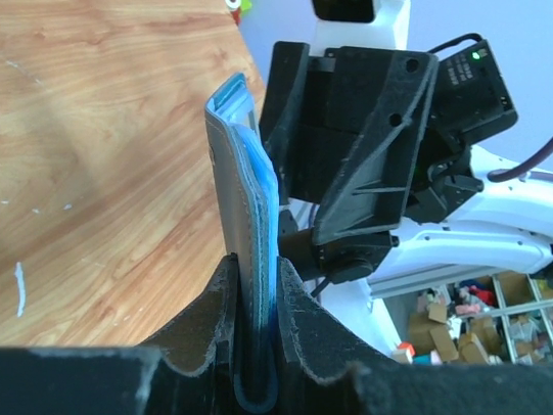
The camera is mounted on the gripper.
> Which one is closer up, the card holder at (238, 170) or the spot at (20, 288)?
the card holder at (238, 170)
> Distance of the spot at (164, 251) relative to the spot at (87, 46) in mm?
roughly 194 millimetres
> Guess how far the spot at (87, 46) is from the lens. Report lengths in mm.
roughly 385 millimetres
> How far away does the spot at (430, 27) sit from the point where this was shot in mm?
roughly 675 millimetres
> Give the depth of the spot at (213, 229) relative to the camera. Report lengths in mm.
roughly 471 millimetres
